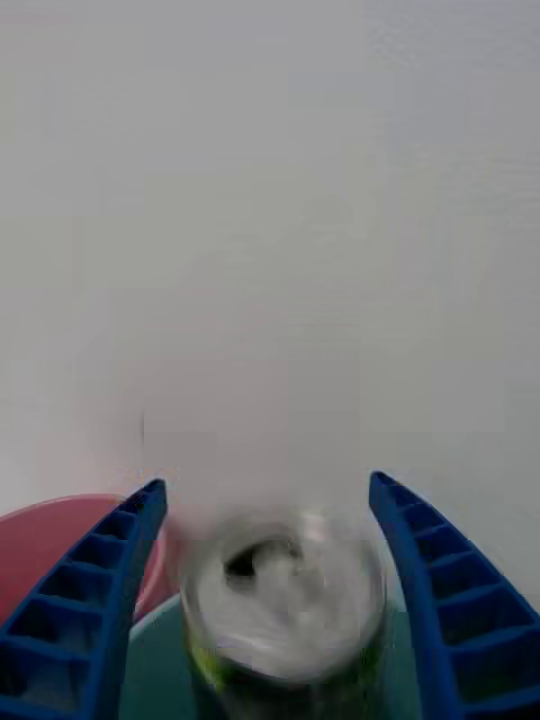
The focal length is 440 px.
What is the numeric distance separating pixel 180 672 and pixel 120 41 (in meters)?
0.313

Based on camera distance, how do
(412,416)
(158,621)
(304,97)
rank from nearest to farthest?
(304,97) < (412,416) < (158,621)

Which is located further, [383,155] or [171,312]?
[171,312]

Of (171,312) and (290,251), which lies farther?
(171,312)

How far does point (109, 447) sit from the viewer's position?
32.8 cm

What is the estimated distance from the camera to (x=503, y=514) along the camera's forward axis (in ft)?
0.606

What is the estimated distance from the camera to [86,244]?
0.268m

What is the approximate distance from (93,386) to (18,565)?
0.141 meters

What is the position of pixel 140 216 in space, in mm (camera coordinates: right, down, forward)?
(-67, -79, 236)

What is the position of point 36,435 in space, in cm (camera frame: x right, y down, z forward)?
(-19.6, 6.2, 37.6)

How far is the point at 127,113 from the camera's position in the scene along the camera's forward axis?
0.216m

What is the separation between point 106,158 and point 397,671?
0.298m

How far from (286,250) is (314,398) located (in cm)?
7.1

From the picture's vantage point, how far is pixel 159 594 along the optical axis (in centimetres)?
25.3

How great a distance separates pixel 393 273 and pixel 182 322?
12.0 centimetres

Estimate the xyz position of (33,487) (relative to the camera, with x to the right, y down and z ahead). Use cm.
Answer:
(-21.5, 11.5, 40.7)

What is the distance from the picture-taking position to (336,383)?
205 mm

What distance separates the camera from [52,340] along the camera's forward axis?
32.1 cm

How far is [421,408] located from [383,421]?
0.019 metres

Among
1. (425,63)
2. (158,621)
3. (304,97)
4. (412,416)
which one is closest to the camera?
(425,63)

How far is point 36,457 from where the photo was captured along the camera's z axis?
0.387 meters

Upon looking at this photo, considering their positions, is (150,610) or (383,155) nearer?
(383,155)

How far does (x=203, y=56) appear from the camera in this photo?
18.5cm
